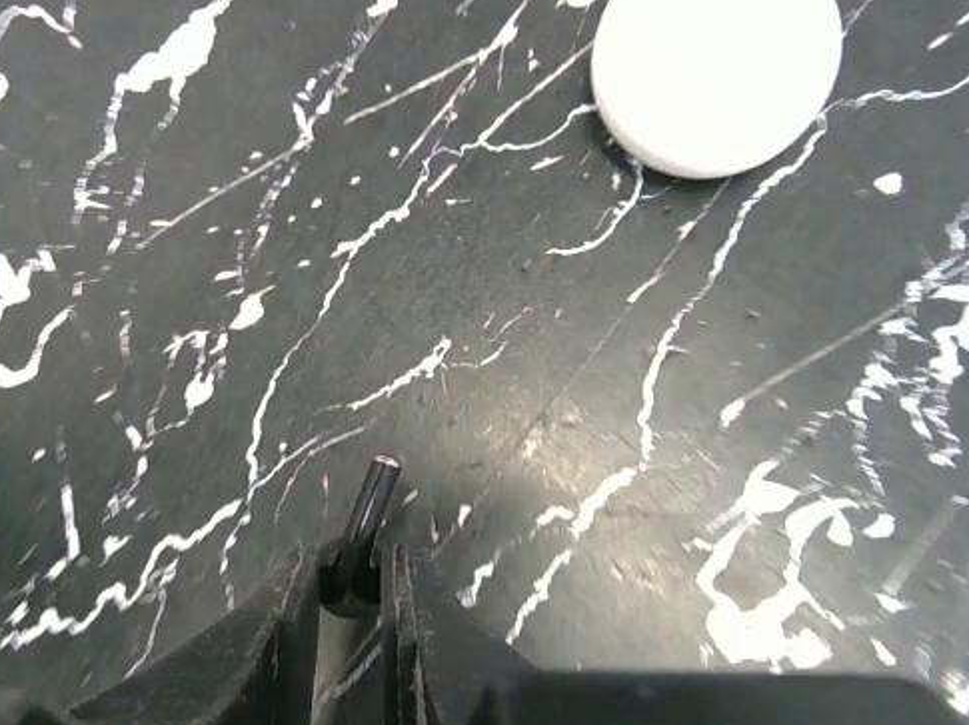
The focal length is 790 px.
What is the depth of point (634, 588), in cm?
17.3
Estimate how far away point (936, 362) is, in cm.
16.8
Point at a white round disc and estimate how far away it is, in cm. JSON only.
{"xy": [716, 74], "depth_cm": 16.3}
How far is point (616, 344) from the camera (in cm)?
17.6
